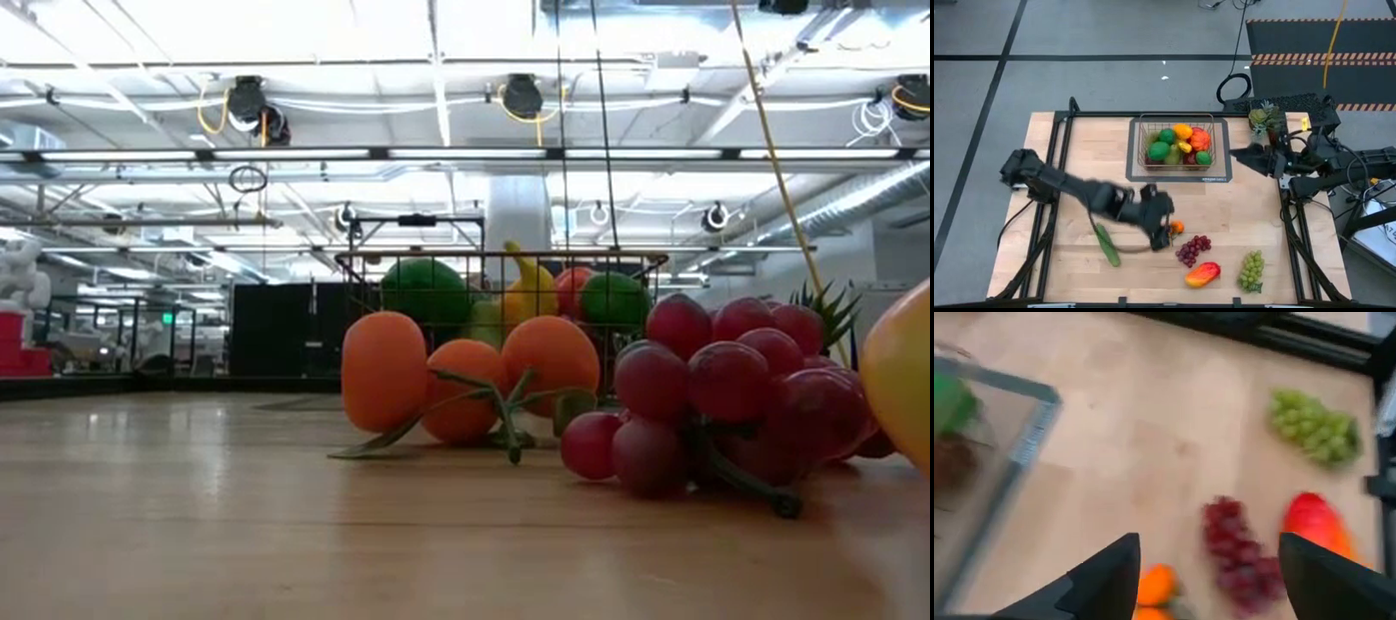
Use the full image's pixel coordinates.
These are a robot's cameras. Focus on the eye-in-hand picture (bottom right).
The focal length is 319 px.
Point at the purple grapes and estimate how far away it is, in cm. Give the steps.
Pixel: (1236, 556)
Endpoints: (1207, 504), (1268, 608)
Size in pixels = sqrt((1268 - 1207)^2 + (608 - 504)^2) = 121 px
True size ≈ 11.7 cm
Distance = focal length * true size / size in pixels = 319 * 11.7 / 121 = 30.8 cm
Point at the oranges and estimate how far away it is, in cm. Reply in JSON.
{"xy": [1156, 605], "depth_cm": 28.5}
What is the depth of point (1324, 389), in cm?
46.8
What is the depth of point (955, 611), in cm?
29.3
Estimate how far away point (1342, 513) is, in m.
0.385
